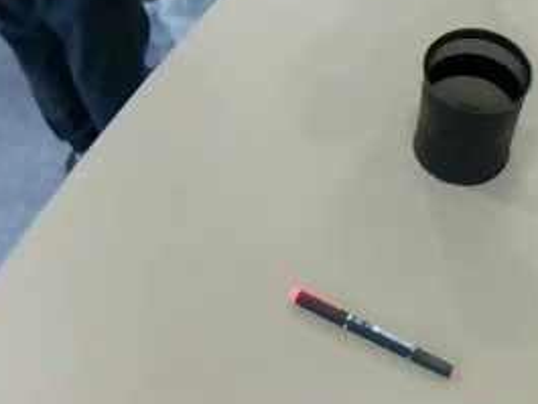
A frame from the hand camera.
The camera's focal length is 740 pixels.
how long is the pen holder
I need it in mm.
Roughly 123 millimeters at its longest.
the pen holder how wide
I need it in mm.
Roughly 74 millimeters.
